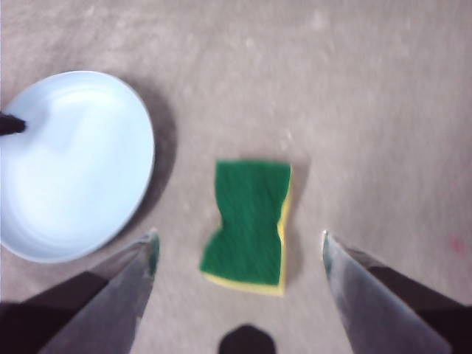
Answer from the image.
Would the plate located at (76, 172) remain out ahead of the end effector after it moves 100 mm forward? Write 1 for yes and 0 for no. 1
the sponge located at (245, 252) less than 300 mm from the end effector fingertips
Write 1 for yes and 0 for no. 1
What's the lateral misalignment of the plate located at (76, 172) relative to the jaws? Answer in mm. Number only. Count right as positive. -182
